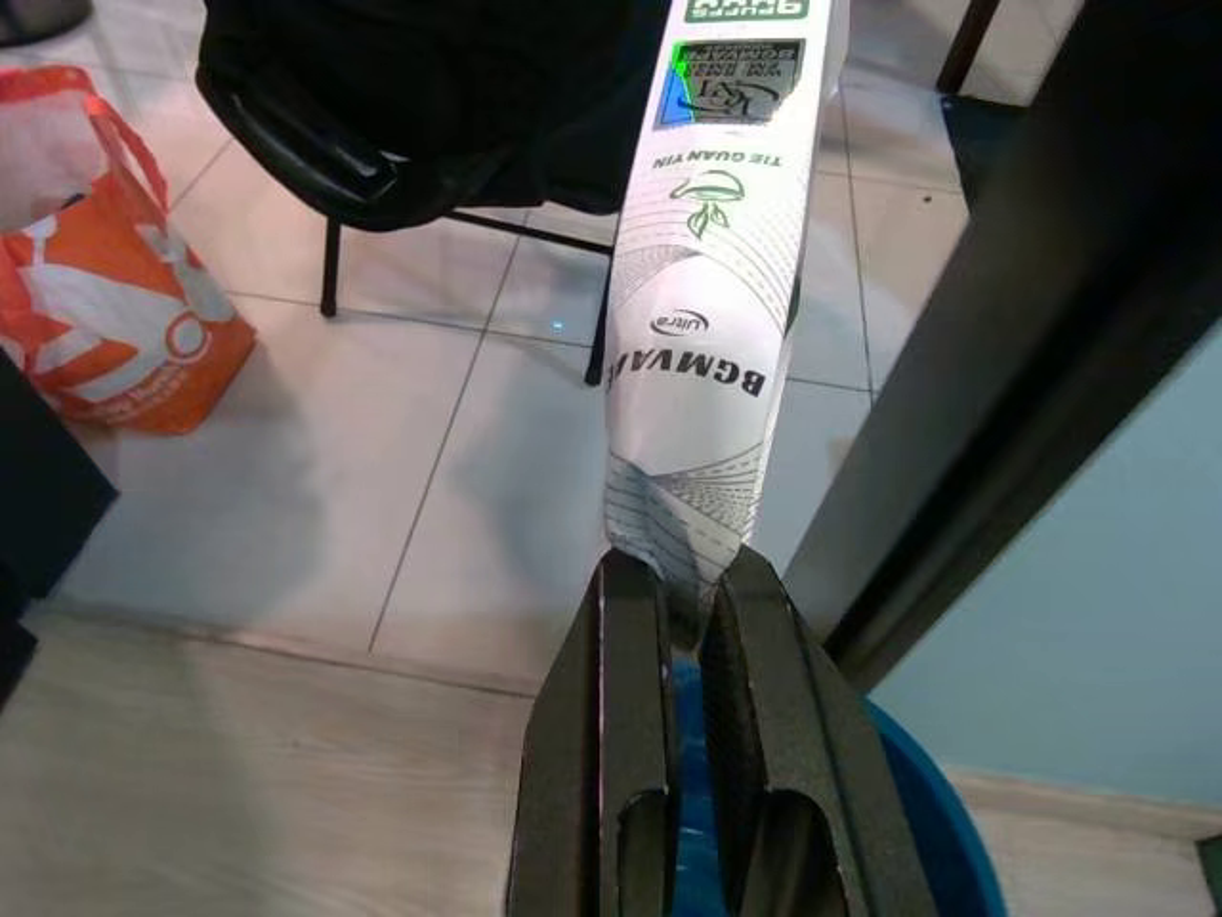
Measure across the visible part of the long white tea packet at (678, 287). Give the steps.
True size ≈ 2.4 cm
Edge pixels: (609, 278), (791, 302)
Apparent size = √((791 − 609)² + (302 − 278)²) = 184 px
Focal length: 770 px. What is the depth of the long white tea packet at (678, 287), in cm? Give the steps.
Distance from the camera = focal length × true size ÷ apparent size = 770 × 2.4 ÷ 184 = 10.0 cm
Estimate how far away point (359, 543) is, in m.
0.91
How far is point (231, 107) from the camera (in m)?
0.70
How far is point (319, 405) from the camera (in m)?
1.02
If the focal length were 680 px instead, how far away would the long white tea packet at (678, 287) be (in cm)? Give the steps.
Distance from the camera = focal length × true size ÷ apparent size = 680 × 2.4 ÷ 184 = 8.9 cm
